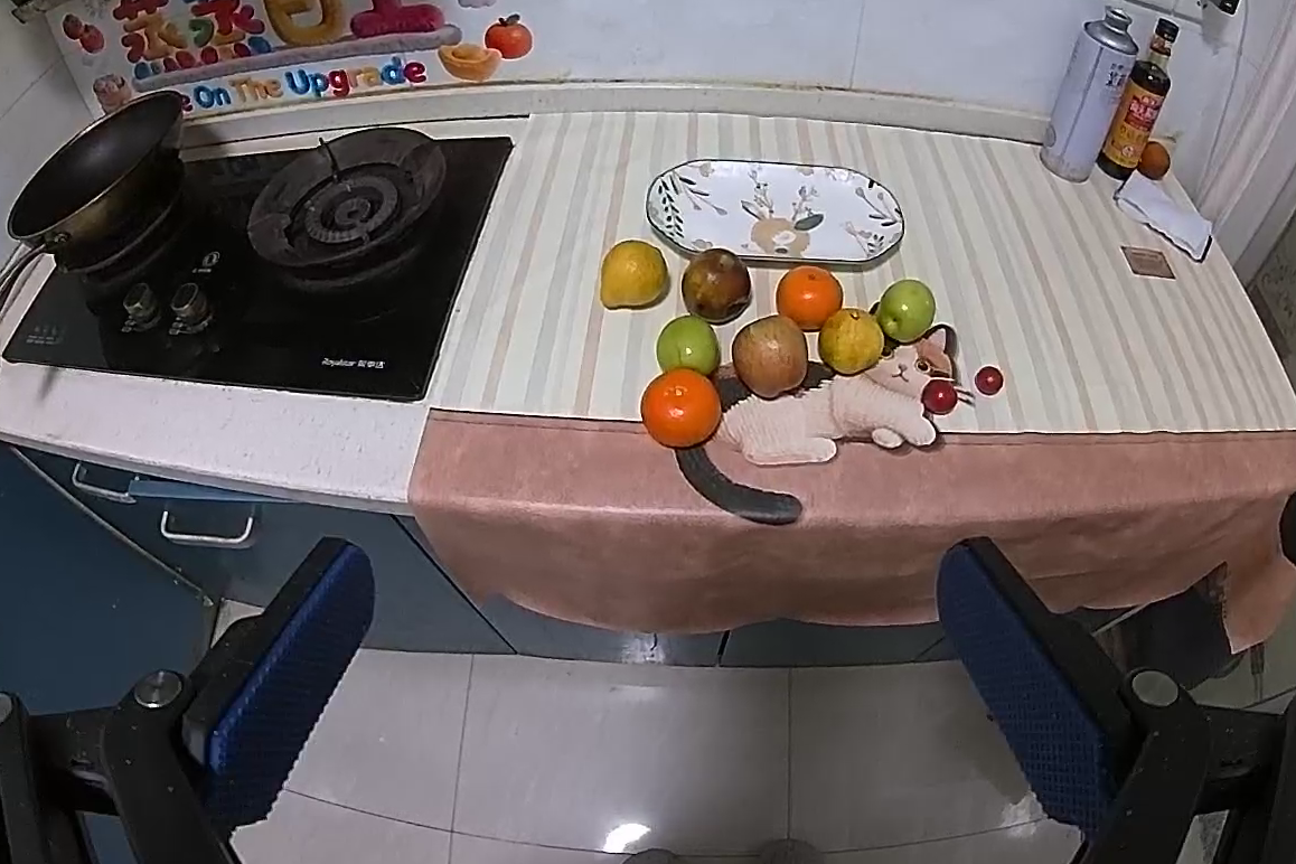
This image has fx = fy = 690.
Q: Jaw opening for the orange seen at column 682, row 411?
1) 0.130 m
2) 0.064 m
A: 2
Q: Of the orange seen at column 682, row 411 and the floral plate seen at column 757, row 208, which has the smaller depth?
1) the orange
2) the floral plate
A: 1
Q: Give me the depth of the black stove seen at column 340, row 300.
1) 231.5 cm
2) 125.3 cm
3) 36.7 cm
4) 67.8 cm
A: 4
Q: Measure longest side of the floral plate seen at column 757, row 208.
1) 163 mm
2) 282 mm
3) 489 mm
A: 2
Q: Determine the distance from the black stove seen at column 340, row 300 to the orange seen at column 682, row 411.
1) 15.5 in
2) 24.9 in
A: 1
